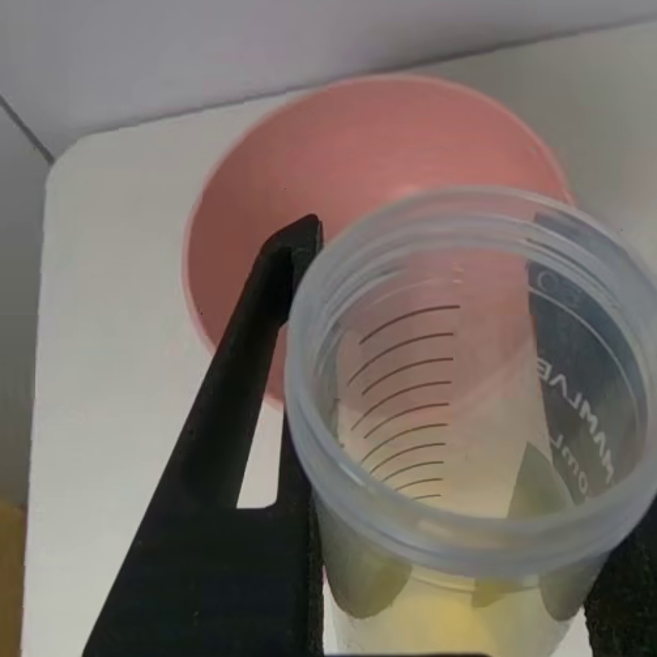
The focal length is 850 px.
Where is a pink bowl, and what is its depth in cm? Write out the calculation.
Position in the image: (384, 137)
Opposite edges: (186, 251), (516, 116)
Size in pixels = √((516 - 186)² + (251 - 116)²) = 357 px
Actual size ≈ 14.0 cm
Depth = focal length · actual size / size in pixels = 850 · 14.0 / 357 = 33.3 cm
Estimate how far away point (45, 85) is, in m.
0.417
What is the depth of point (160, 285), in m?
0.415
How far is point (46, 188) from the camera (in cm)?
45.0
